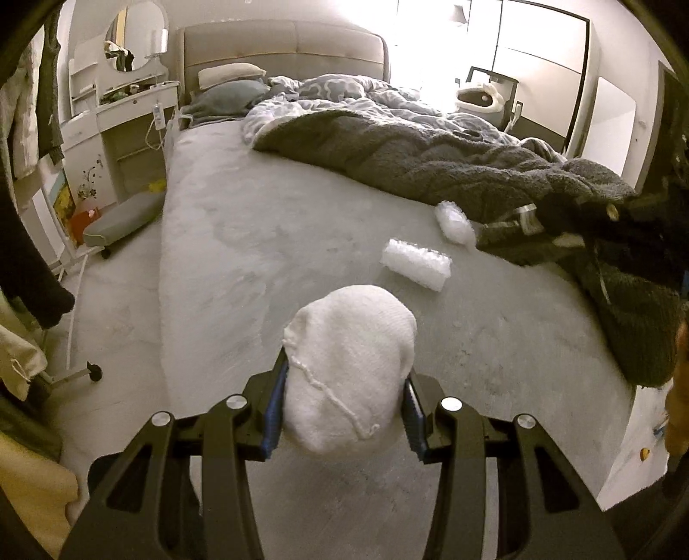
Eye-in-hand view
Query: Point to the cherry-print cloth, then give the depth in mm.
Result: no cherry-print cloth visible
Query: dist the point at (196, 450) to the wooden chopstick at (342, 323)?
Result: no wooden chopstick visible
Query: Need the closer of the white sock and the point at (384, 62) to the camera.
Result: the white sock
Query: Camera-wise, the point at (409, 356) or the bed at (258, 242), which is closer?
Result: the point at (409, 356)
